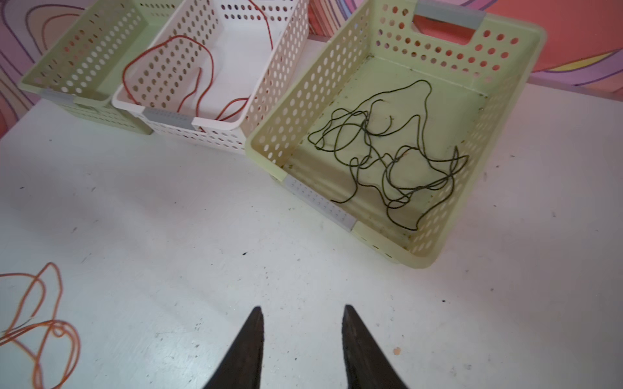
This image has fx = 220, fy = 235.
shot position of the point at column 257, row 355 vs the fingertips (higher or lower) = lower
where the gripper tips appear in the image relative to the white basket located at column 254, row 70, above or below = below
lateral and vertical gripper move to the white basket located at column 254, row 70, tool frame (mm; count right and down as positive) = [-77, -96]
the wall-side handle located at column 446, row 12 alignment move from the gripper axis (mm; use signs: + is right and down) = [+190, -154]
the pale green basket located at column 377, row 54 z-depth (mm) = 363
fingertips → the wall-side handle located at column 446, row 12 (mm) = 369
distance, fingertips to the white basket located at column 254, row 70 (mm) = 410
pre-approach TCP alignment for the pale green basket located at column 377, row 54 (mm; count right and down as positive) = [+136, -118]
